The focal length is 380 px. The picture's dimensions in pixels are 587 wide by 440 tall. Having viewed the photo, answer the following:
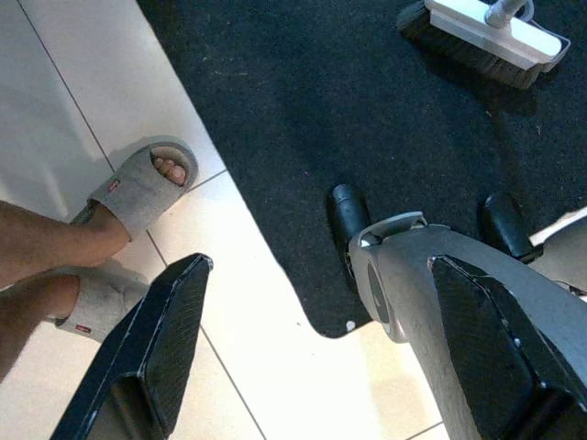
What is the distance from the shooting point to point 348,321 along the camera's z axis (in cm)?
64.6

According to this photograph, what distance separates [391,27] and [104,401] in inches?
26.25

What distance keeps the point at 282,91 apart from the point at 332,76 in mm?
85

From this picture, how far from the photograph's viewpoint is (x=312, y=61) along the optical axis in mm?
610

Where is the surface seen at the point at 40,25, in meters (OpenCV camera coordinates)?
(-0.426, -0.327, 0.625)

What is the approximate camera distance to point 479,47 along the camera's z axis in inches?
22.47

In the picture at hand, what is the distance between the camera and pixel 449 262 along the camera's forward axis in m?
0.107

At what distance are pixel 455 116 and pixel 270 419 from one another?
2.021 ft

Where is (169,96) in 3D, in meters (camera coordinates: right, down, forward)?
(-0.209, -0.204, 0.620)

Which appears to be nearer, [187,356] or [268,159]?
[187,356]

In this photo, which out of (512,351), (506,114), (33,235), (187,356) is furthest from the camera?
(506,114)

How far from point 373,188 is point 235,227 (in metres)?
0.244

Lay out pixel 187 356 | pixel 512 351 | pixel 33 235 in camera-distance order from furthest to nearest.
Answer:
pixel 33 235 → pixel 187 356 → pixel 512 351

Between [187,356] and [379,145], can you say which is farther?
[379,145]

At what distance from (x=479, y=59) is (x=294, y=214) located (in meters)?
0.390

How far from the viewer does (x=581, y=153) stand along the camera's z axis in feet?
2.001

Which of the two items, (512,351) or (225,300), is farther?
(225,300)

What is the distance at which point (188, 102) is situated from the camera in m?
0.620

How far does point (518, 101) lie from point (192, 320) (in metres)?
0.682

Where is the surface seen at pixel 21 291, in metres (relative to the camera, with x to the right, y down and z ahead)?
(-0.369, 0.098, 0.501)

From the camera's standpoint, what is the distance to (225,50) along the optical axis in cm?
61.1

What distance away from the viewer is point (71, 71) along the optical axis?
2.049 ft

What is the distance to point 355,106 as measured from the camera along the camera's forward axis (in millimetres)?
614
